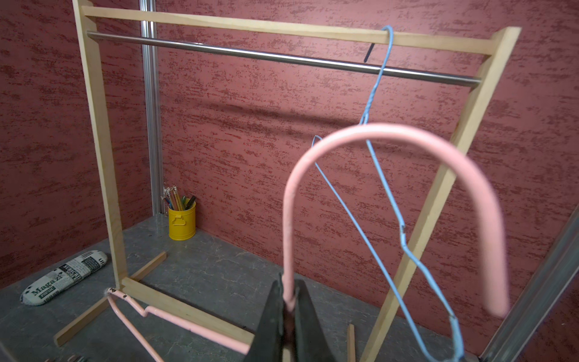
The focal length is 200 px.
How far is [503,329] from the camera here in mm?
500

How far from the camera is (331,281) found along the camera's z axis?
0.661 metres

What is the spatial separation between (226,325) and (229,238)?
0.355 meters

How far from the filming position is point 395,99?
1.552 ft

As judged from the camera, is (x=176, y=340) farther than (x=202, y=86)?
No

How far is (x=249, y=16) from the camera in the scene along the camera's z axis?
56.0cm

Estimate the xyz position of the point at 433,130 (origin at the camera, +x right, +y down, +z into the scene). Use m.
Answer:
(0.336, -0.099, 0.461)

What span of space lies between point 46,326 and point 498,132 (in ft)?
3.411

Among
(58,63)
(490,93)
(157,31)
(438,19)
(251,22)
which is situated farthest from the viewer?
(157,31)

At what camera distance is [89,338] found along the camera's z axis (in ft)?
1.412

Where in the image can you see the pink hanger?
(391, 130)

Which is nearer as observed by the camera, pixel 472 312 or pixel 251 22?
pixel 251 22

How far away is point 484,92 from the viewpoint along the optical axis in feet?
0.711

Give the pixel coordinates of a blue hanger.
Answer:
(368,107)

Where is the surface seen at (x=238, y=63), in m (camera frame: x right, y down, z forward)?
(-0.140, -0.315, 0.602)

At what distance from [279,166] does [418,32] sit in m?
0.444

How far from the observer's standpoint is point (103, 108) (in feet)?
1.280

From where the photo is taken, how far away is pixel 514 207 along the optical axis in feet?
1.457

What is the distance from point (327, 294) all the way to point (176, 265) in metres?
0.481
